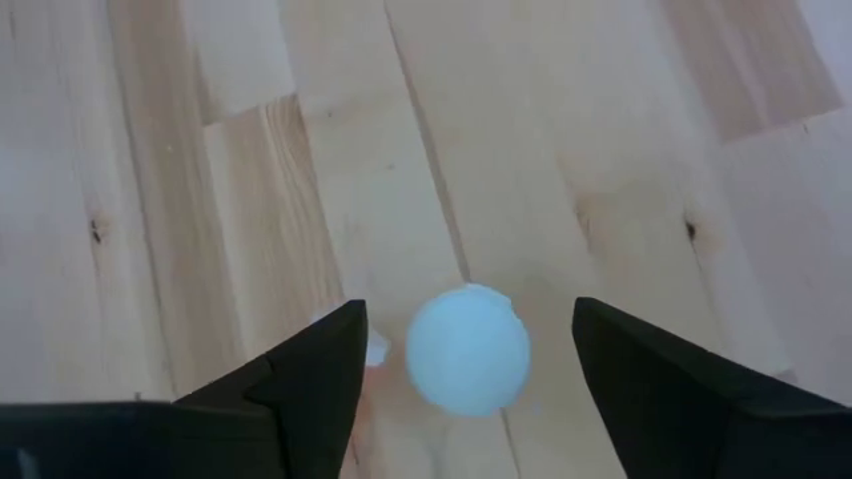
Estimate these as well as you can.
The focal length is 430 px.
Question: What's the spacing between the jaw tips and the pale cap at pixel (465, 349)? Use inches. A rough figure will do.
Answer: It measures 1 in.

